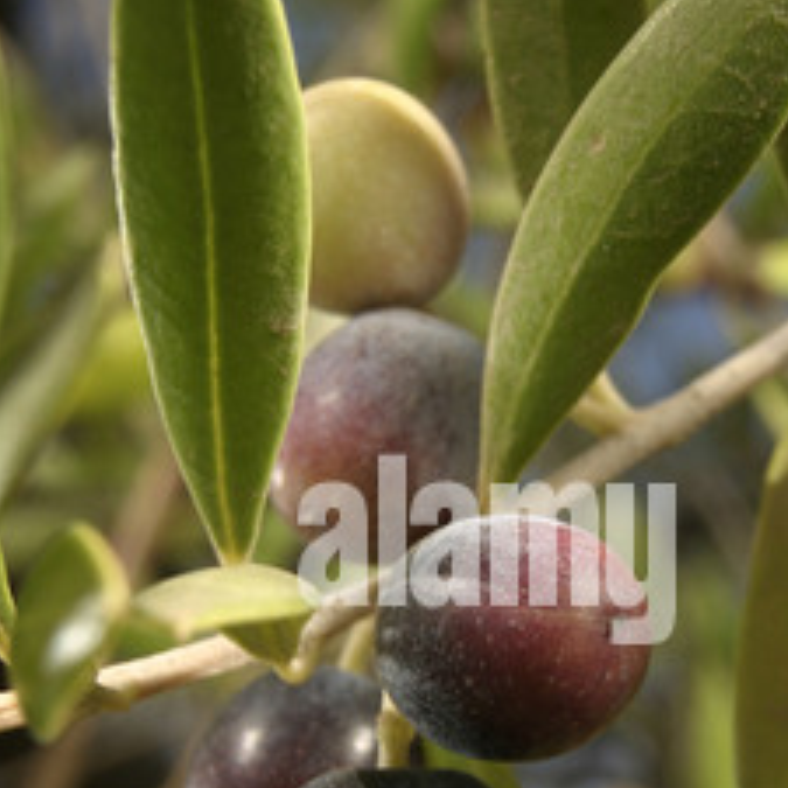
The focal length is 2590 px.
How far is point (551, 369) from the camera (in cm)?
16.8
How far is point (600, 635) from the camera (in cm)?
15.7
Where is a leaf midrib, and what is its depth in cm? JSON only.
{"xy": [208, 211], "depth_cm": 16.1}
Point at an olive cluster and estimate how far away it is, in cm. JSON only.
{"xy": [443, 663], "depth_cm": 15.4}
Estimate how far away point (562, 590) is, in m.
0.157
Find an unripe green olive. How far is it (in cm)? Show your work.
Position in the image: (383, 197)
Endpoints: (365, 78), (394, 302)
Span in the image = sqrt((394 - 365)^2 + (302 - 78)^2) = 226 px
Real span: about 1.7 cm
Depth = focal length * real span / span in the image = 2590 * 1.7 / 226 = 19.5 cm
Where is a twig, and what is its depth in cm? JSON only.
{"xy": [740, 372], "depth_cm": 18.2}
